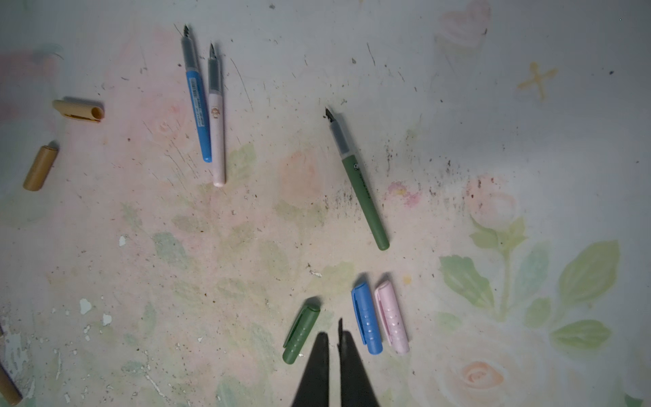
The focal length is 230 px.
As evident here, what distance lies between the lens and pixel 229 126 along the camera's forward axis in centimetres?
22.5

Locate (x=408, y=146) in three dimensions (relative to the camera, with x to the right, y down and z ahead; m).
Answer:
(0.065, -0.053, 0.192)

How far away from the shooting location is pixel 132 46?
0.241 m

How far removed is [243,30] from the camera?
21.5cm

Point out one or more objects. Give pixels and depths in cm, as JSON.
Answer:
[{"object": "blue cap", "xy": [366, 319], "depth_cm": 19.9}, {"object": "green pen", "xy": [363, 197], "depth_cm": 19.3}, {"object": "blue pen", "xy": [199, 116], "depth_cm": 21.9}, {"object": "pink cap", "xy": [391, 317], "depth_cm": 19.4}, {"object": "green cap", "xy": [301, 332], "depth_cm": 21.1}]

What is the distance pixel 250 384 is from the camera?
23.9 cm

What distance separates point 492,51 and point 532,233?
0.135 meters

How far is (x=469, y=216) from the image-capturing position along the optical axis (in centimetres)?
18.6

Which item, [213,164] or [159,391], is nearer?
[213,164]

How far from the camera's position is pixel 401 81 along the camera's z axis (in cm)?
19.0

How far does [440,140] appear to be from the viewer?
7.36 inches

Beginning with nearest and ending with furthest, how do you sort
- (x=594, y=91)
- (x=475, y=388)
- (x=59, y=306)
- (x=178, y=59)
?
(x=594, y=91), (x=475, y=388), (x=178, y=59), (x=59, y=306)

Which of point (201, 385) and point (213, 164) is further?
point (201, 385)

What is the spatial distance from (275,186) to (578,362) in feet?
0.926

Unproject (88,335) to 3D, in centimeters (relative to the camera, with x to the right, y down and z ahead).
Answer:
(-29.9, 14.0, 28.1)

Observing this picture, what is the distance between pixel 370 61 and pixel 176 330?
322 mm

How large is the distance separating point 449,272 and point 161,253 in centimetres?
29.0

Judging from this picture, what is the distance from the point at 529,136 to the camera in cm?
17.5
